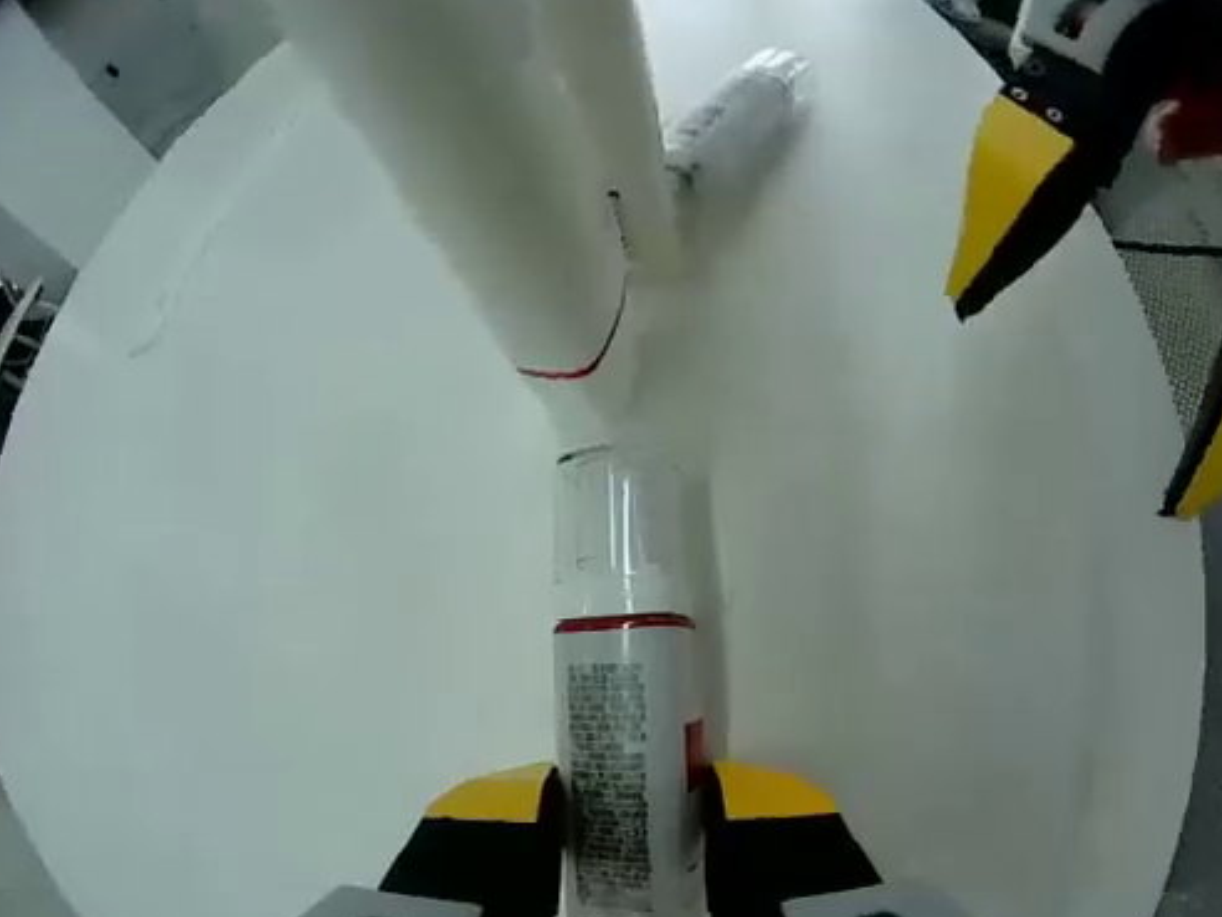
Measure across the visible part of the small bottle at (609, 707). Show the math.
Real span ~ 2.9 cm
Edges: (559, 709), (700, 704)
Span in the image = sqrt((700 - 559)**2 + (709 - 704)**2) = 141 px
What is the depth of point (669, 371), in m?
0.152
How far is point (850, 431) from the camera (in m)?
0.138
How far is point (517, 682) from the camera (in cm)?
13.5
